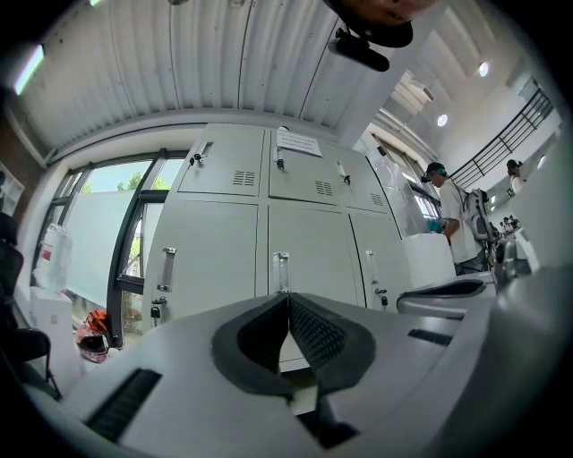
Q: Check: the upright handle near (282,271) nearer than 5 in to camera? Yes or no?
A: No.
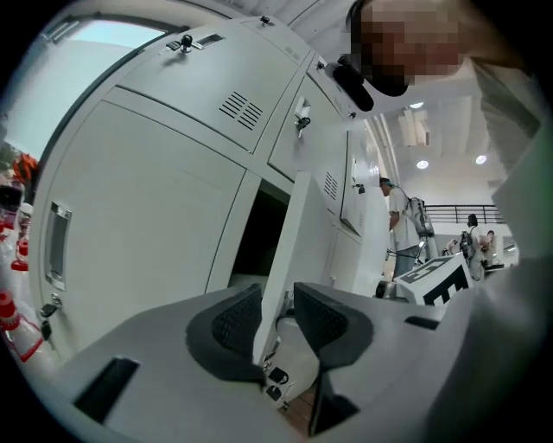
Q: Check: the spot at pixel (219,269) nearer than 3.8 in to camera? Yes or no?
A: No.
